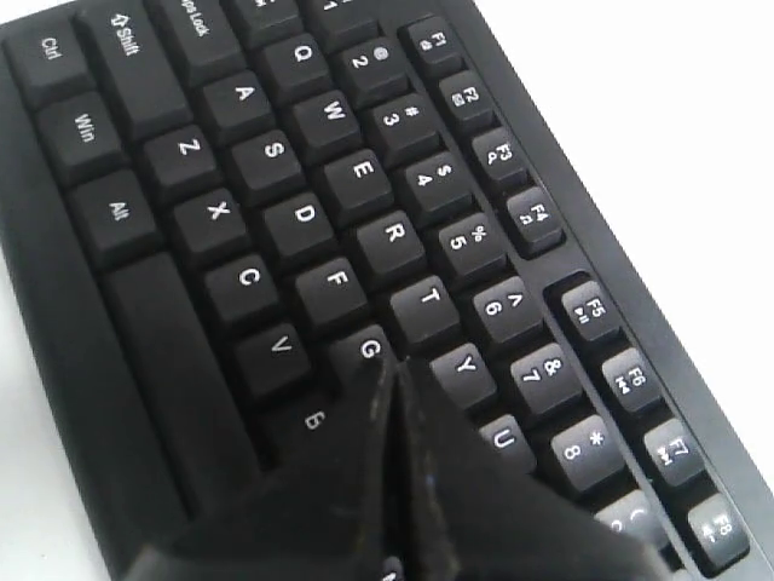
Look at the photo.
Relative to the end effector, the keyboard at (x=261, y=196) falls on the left.
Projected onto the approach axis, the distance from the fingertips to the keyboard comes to 1.9 inches.
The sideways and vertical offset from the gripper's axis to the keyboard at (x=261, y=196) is 1.3 inches left and 1.5 inches up.
